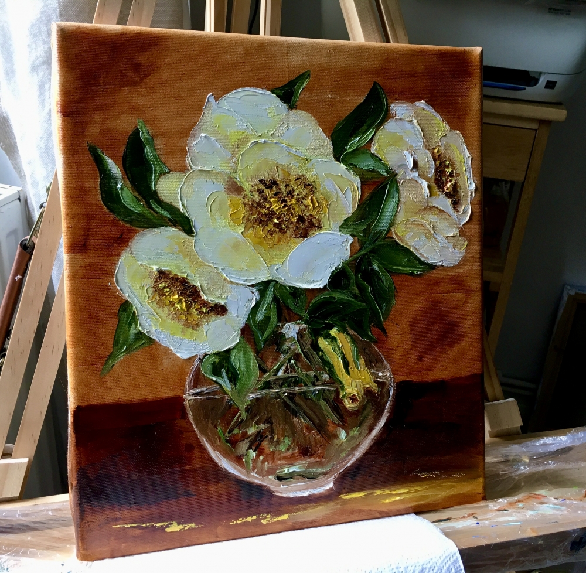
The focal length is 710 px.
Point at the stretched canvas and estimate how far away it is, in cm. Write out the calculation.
Position in the image: (266, 282)
Opposite edges: (262, 532), (271, 40)
Size in the image = √((271 − 262)² + (532 − 40)²) = 492 px
Actual size ≈ 34.0 cm
Distance from the camera = focal length × actual size / size in the image = 710 × 34.0 / 492 = 49.1 cm
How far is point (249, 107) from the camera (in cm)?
47.6
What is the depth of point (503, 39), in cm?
59.8
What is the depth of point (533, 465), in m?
0.612
